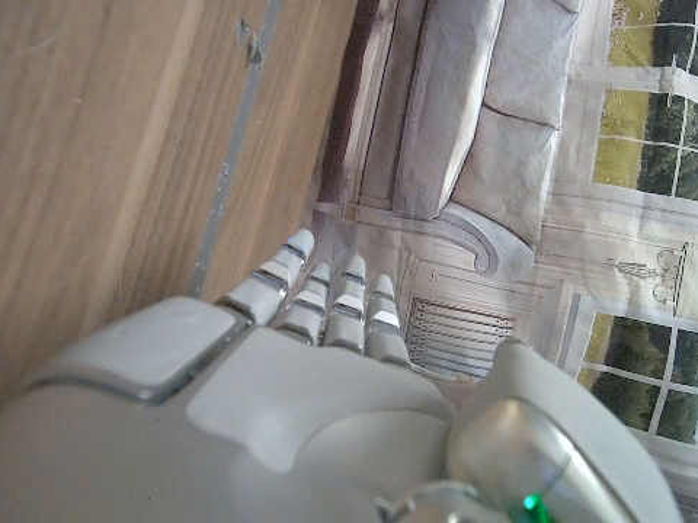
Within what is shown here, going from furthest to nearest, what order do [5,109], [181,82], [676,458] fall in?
1. [676,458]
2. [181,82]
3. [5,109]

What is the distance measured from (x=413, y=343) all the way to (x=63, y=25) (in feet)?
1.58

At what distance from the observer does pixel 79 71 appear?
127 mm

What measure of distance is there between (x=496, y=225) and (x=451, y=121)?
0.17m

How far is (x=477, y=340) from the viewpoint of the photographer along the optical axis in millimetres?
498

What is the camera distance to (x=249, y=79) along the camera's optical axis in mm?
246

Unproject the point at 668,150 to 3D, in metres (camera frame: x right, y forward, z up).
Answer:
(0.514, 0.466, 0.166)

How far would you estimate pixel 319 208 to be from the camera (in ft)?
1.74

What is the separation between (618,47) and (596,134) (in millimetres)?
151

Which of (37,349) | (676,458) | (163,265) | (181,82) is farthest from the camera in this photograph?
(676,458)

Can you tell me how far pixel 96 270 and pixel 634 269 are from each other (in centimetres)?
64.8

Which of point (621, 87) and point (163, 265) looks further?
point (621, 87)

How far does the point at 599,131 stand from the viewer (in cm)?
49.5

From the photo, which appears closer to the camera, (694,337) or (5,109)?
(5,109)

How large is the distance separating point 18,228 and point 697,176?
0.76 m

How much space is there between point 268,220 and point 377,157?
22.7cm

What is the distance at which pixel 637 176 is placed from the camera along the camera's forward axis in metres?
0.47

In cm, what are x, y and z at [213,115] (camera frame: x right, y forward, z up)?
(-8.1, 21.3, 8.2)

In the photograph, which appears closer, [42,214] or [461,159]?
[42,214]

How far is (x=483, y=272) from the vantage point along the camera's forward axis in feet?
1.67

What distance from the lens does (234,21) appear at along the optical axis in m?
0.21

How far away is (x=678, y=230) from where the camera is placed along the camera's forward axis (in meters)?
0.46

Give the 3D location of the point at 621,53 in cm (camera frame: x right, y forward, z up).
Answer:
(46.3, 50.6, 32.7)
